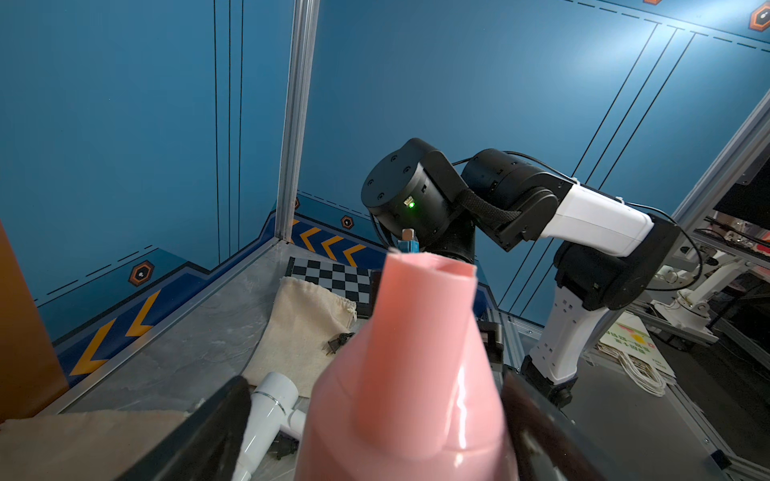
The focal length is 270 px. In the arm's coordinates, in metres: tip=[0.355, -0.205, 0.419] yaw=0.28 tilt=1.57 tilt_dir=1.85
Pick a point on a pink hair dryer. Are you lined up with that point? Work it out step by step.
Pink hair dryer: at (404, 413)
Spot straight below the gripper: below the picture
Gap right in the picture ≈ -0.001 m
Gap up in the picture ≈ -0.027 m (measured parallel to the ground, though from here the point appears above the landing spot)
Picture right, in the arm's axes = (cos(yaw), sin(yaw)) = (cos(0.28), sin(0.28)) = (0.961, 0.276)
Picture up, in the arm's axes = (-sin(yaw), cos(yaw)) = (-0.276, 0.961)
Move = gap right × picture right + gap up × picture up = -0.001 × (0.961, 0.276) + (-0.027) × (-0.276, 0.961) = (0.006, -0.026) m
Goal = tip + move = (0.355, -0.205) + (0.006, -0.026) = (0.361, -0.231) m
Length of the move = √(0.006² + (-0.026)²) = 0.027 m
Lined up (within 0.02 m)? 0.027 ≥ 0.02, so no
